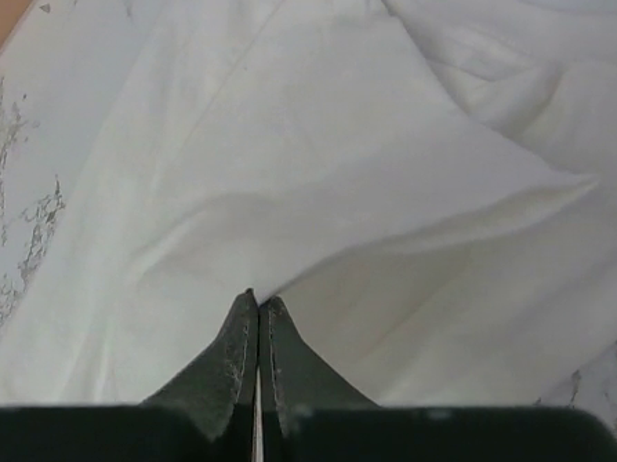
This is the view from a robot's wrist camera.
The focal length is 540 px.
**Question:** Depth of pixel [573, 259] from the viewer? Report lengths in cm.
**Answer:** Around 17.7 centimetres

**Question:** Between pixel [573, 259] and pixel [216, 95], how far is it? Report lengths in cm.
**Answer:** Around 15.4 centimetres

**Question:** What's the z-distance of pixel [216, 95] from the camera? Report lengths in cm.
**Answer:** Around 23.5 centimetres

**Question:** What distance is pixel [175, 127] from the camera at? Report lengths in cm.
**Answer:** Around 24.0 centimetres

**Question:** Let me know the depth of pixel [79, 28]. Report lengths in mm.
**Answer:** Around 327 millimetres

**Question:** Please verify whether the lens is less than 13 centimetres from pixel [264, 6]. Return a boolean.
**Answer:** False

